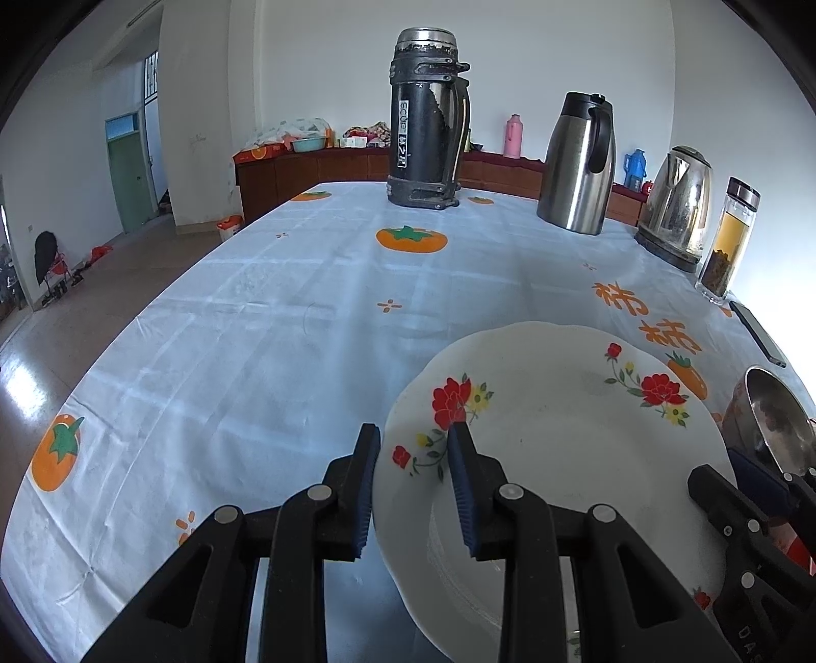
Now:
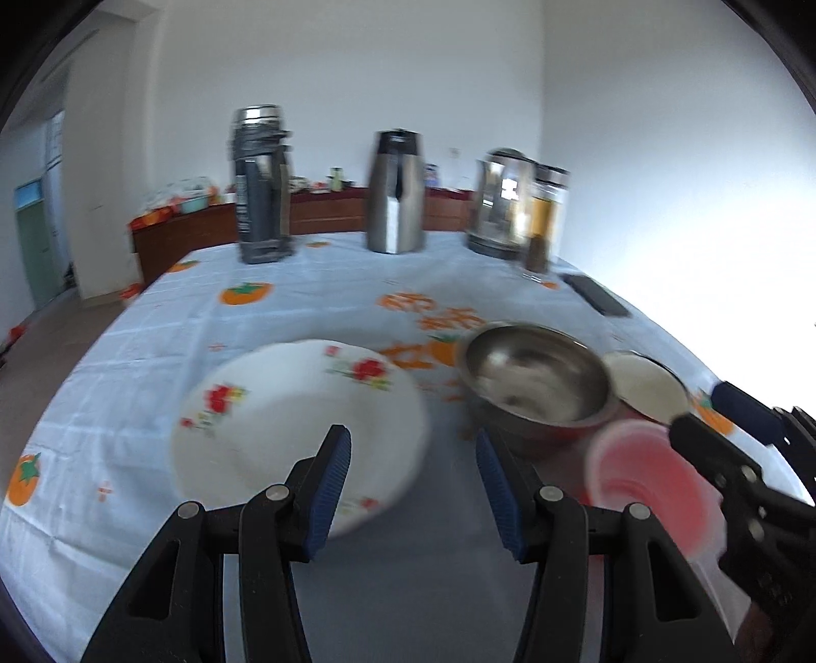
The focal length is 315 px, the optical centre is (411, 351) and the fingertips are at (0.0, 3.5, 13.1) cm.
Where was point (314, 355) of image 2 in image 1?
[589, 353]
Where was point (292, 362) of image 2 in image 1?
[557, 358]
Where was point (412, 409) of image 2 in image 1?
[722, 463]
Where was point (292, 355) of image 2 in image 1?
[556, 347]
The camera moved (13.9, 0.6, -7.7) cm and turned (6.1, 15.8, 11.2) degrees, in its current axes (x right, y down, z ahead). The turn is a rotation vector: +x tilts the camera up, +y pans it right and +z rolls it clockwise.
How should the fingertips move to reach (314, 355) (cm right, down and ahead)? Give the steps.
Same point in image 1: (589, 353)
Lens distortion: too large to triangulate
Estimated depth ≈ 25.4 cm
Right of the camera ≈ -8.1 cm
Down from the camera ≈ 0.4 cm
From the fingertips = (right, down, depth) − fingertips = (-8.1, 0.4, 25.4) − (0.0, 3.5, 13.1) = (-8.1, -3.1, 12.3) cm
Between the fingers? no
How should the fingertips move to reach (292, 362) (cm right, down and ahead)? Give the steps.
Same point in image 1: (557, 358)
Lens distortion: too large to triangulate
Estimated depth ≈ 25.1 cm
Right of the camera ≈ -10.0 cm
Down from the camera ≈ 0.9 cm
From the fingertips = (right, down, depth) − fingertips = (-10.0, 0.9, 25.1) − (0.0, 3.5, 13.1) = (-10.0, -2.6, 12.0) cm
Between the fingers? no
